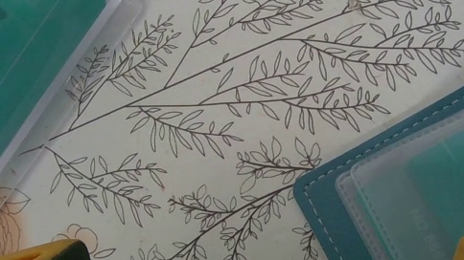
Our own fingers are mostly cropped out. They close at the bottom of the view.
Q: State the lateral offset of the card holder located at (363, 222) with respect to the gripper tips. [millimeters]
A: 25 mm right
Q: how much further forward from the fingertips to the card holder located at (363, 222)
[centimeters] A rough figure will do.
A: 1 cm
